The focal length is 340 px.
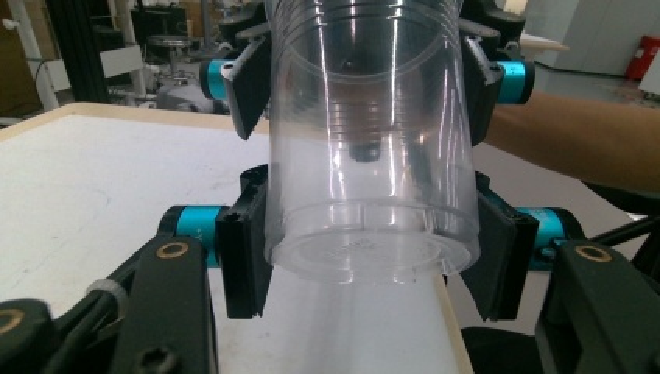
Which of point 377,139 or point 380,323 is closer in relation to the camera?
point 377,139

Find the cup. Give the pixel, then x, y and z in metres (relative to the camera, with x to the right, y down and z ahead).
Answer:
(366, 156), at (0.008, -0.007, 0.076)

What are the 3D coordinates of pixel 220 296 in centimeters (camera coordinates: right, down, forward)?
(-7.8, 7.8, 24.0)

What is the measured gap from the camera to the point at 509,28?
0.15 meters

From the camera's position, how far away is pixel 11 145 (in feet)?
1.34

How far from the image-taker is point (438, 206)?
0.07m

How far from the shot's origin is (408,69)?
0.269ft

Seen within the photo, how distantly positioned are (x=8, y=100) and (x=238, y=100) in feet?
8.92

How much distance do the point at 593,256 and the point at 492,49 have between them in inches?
3.88

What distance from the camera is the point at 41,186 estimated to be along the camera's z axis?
33.9 cm

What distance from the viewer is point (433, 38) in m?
0.09

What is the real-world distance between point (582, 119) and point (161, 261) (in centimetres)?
32.2

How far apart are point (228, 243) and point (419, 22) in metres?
0.07

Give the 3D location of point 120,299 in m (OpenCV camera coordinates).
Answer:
(-0.041, 0.022, 0.066)

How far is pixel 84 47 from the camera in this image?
1.09 meters

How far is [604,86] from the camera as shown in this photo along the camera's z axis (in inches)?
160.96

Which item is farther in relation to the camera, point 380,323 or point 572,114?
point 572,114

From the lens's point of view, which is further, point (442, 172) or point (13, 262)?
point (13, 262)
